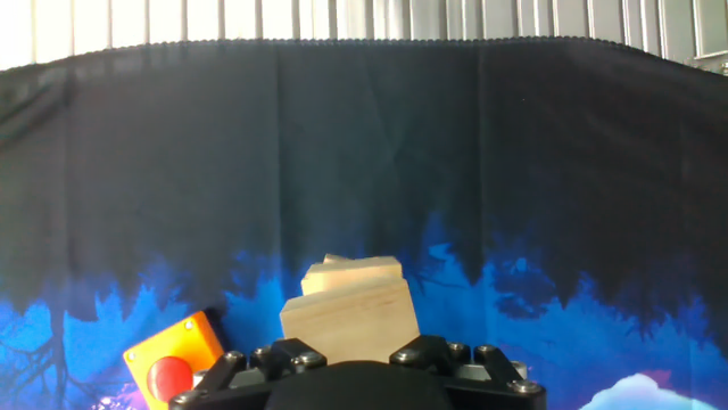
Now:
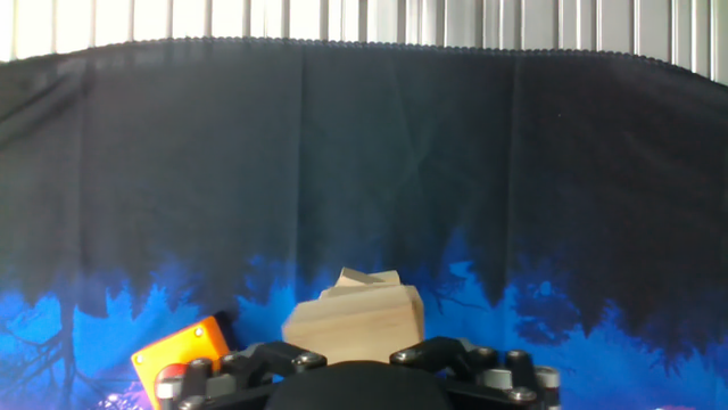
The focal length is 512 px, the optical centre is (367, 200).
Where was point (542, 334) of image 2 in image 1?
[521, 308]
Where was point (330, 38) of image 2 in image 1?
[302, 37]
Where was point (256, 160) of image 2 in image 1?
[237, 157]
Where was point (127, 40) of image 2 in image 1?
[106, 47]
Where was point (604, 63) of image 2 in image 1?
[562, 47]
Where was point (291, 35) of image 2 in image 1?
[265, 36]
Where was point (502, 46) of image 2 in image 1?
[465, 37]
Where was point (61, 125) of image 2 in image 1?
[44, 135]
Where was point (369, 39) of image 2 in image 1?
[339, 36]
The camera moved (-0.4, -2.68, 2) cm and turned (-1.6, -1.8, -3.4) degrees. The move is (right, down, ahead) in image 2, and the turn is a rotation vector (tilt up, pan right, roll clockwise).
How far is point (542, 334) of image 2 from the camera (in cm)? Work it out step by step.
Same point in image 1: (521, 308)
Lens distortion: small
Without the rotation = (521, 308) rotated by (1.6, 1.8, 3.4) degrees = (531, 304)
Parallax in y = 304 - 334 = -30 px
Pixels from centre = 304 - 200 = 104 px
Depth = (focal length × move down - pixels from centre × move ahead) / parallax = (512 × (-2.68) - 104 × 2) / (-30) = (-1372.16 - 208) / (-30) = -1580.16 / (-30) = 52.7 cm
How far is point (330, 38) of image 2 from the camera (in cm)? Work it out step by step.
Same point in image 1: (302, 37)
Lens distortion: small
Without the rotation = (302, 37) rotated by (1.6, 1.8, 3.4) degrees = (328, 19)
Parallax in y = 19 - 38 = -19 px
Pixels from centre = 19 - 200 = -181 px
Depth = (focal length × move down - pixels from centre × move ahead) / parallax = (512 × (-2.68) - (-181) × 2) / (-19) = (-1372.16 - (-362)) / (-19) = -1010.16 / (-19) = 53.2 cm
